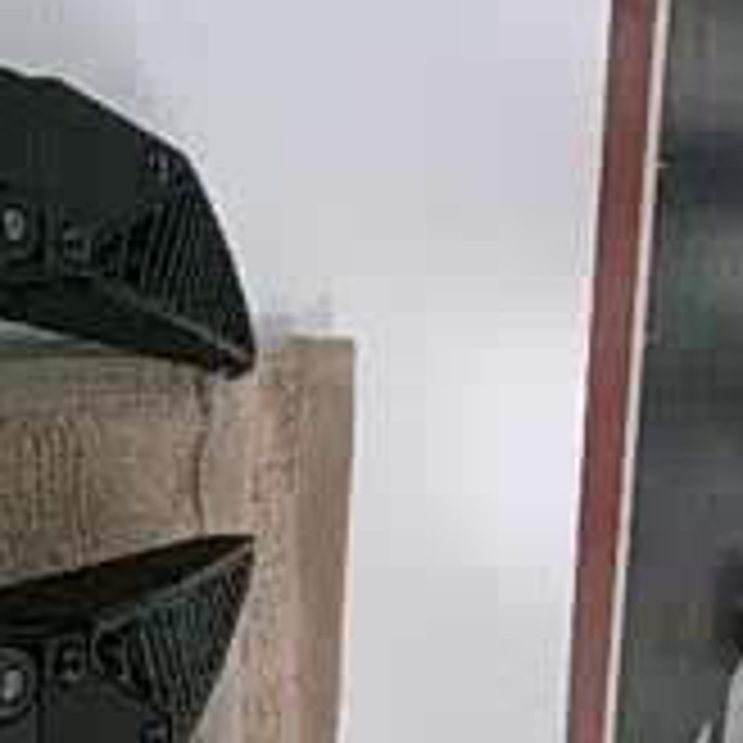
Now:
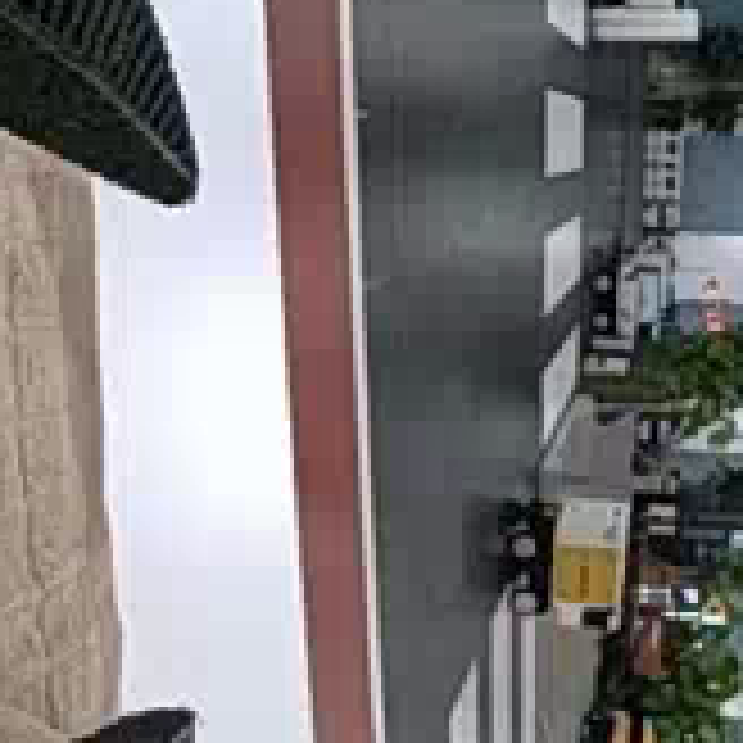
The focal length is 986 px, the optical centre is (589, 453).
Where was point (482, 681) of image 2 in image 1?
[713, 741]
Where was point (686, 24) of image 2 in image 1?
out of view
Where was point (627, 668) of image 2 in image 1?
out of view
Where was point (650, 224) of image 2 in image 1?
out of view
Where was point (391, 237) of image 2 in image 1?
[677, 289]
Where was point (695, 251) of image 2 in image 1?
out of view
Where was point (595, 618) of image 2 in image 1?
out of view
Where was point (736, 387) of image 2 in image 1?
out of view
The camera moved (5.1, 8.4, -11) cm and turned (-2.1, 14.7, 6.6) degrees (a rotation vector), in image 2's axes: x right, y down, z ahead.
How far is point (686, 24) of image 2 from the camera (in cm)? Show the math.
Match in image 1: out of view, so can't triangulate
Depth by eye: about 853.5 cm
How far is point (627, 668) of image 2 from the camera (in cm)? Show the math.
Match in image 1: out of view, so can't triangulate
Depth by eye: about 1145.8 cm
